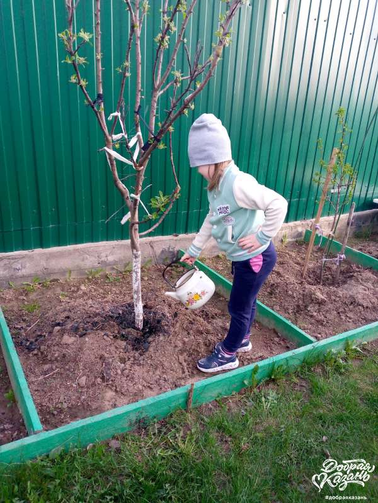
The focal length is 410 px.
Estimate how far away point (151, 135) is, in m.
2.732
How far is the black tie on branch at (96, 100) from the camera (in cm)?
251.2
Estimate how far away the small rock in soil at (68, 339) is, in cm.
314.5
